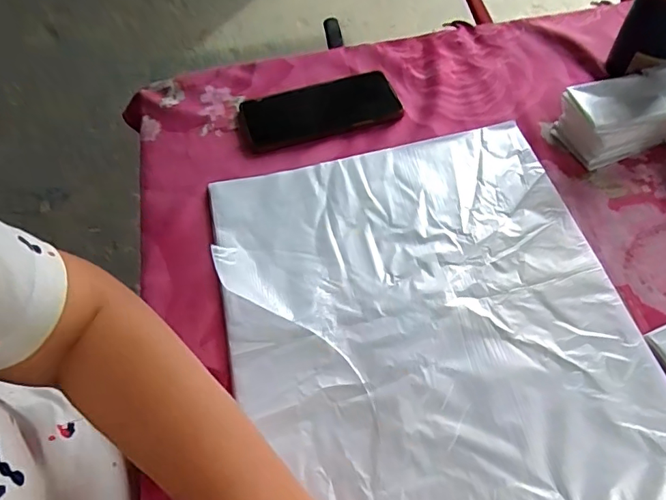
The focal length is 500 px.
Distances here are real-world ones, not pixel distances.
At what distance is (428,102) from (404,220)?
16.3 centimetres

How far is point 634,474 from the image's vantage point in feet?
1.040

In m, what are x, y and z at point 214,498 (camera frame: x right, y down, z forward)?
(-0.061, 0.129, 0.262)

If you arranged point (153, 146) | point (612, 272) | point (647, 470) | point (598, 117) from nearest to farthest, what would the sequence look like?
1. point (647, 470)
2. point (612, 272)
3. point (598, 117)
4. point (153, 146)

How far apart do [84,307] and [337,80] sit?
1.193ft

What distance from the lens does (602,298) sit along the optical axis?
0.383 meters

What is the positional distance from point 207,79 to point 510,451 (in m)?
0.465

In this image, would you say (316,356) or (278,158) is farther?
(278,158)

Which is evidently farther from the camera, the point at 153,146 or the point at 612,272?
the point at 153,146

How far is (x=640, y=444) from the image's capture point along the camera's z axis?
326mm

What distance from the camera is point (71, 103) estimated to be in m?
1.509

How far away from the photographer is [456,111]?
0.513m

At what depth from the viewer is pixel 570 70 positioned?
0.534 m

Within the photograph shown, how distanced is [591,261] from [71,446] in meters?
0.424

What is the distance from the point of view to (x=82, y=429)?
385mm

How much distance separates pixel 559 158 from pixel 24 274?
1.458ft

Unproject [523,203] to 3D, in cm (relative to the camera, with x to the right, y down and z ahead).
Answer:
(17.2, -4.2, 43.8)

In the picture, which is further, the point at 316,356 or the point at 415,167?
the point at 415,167

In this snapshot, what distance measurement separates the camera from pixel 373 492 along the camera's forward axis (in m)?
0.324

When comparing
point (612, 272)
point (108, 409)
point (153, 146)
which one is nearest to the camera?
point (108, 409)

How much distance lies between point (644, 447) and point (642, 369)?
0.056 metres

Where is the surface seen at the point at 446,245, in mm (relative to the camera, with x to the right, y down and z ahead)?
(99, -4, 424)

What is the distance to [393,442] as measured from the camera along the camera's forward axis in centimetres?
34.0
